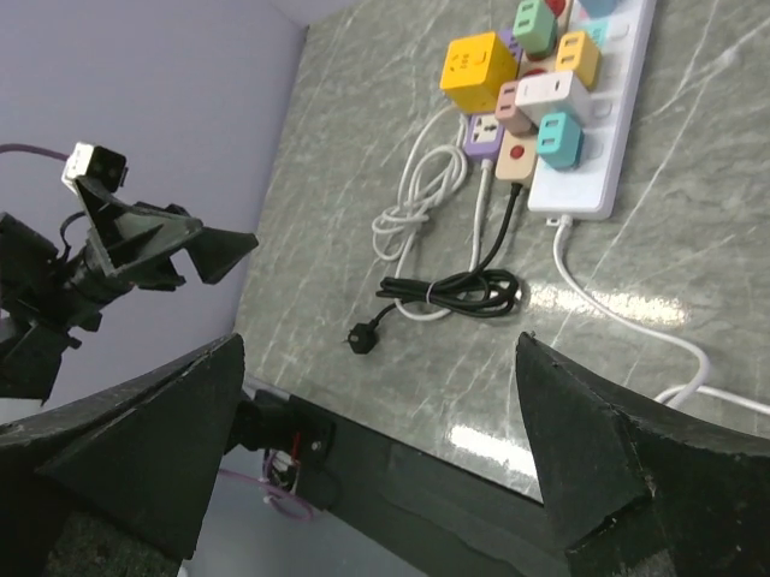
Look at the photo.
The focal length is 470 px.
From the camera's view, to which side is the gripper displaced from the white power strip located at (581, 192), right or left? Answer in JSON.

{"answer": "left"}

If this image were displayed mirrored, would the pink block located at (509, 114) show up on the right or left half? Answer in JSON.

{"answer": "left"}

